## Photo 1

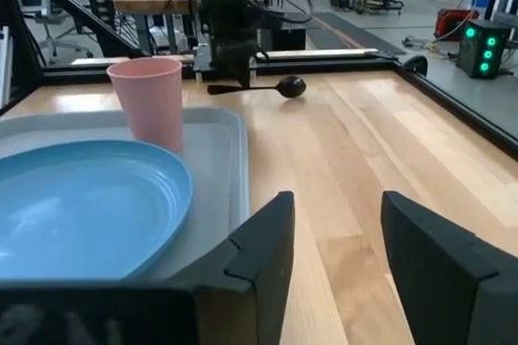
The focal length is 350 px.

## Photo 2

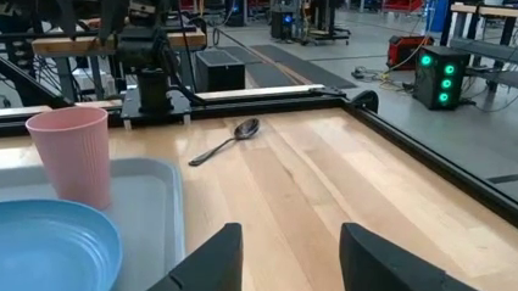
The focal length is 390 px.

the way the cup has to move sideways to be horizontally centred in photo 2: right.
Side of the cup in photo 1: left.
